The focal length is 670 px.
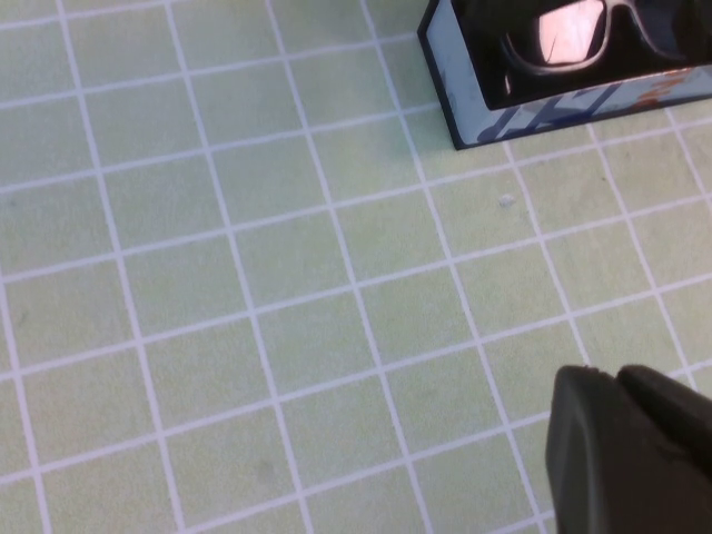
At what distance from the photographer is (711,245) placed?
33.9cm

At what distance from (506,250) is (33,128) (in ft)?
0.724

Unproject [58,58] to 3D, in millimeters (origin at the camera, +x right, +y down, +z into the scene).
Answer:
(-133, -100, 308)

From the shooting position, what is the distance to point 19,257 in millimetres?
282

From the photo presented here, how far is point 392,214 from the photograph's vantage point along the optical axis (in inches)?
12.38

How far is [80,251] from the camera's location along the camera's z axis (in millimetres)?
287

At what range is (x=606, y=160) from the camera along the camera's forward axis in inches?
13.44

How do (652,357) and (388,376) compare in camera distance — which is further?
(652,357)

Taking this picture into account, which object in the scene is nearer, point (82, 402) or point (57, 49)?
point (82, 402)

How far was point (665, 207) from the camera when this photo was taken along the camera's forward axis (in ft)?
1.116

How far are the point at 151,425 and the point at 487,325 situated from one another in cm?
15.2

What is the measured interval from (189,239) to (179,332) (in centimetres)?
4.1

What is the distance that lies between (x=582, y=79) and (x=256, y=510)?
0.774 feet

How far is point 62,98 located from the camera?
0.303m

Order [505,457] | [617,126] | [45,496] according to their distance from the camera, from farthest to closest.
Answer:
[617,126]
[505,457]
[45,496]

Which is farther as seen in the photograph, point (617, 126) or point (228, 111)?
point (617, 126)

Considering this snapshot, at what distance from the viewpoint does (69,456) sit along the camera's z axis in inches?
10.45

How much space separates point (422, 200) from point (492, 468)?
12.5cm

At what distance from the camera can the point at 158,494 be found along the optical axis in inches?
10.50

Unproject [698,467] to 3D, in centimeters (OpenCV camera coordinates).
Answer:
(4.0, 2.2, 7.8)

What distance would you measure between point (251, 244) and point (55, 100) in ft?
0.357

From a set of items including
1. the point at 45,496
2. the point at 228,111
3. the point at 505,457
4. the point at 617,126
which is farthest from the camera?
the point at 617,126

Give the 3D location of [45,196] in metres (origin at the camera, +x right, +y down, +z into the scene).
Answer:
(-0.132, -0.035, 0.290)
